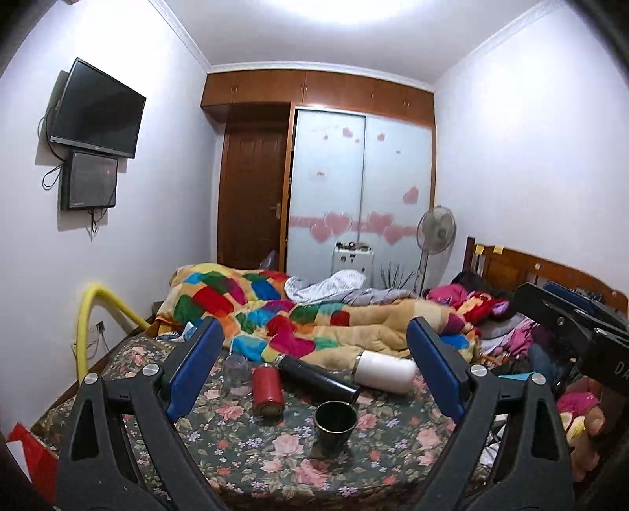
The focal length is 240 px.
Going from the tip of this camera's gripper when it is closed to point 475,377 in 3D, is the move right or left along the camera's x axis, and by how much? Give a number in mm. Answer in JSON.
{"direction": "right", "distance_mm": 58}

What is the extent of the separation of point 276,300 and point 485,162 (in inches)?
70.49

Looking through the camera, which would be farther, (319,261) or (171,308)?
(319,261)

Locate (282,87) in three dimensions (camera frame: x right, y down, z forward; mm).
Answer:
(-338, -1744, 2089)

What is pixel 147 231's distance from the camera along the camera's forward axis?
1.55 m

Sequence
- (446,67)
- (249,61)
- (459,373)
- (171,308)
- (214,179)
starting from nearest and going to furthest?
1. (459,373)
2. (171,308)
3. (446,67)
4. (249,61)
5. (214,179)

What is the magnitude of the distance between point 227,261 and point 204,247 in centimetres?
40.6

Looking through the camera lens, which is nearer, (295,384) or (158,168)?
(295,384)

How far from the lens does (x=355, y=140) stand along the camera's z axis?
2257 mm

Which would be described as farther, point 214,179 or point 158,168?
point 214,179

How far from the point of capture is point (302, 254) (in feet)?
8.04

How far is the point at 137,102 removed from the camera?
1006 mm

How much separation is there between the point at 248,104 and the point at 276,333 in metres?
2.37

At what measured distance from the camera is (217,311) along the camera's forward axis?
0.88m

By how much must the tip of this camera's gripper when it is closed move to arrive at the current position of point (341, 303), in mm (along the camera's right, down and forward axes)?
(122, 198, 967)

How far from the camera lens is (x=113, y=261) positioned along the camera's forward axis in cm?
114.4

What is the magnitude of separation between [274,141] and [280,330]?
8.571 feet

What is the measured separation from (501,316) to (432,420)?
38.60 inches

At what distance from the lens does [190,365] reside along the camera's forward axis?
3.02 inches

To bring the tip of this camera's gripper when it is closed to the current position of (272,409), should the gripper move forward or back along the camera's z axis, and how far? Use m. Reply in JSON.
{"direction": "forward", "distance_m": 0.265}

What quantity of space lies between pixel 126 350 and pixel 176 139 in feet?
6.41

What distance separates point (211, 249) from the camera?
302.7cm

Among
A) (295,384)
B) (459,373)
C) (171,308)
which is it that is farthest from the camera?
(171,308)

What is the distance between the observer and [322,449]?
335 millimetres

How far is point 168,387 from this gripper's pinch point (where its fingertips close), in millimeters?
85

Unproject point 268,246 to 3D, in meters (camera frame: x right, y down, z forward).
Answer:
(-0.593, -0.084, 3.036)

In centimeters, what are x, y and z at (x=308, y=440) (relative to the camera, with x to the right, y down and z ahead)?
(-1.2, 35.2, 35.3)
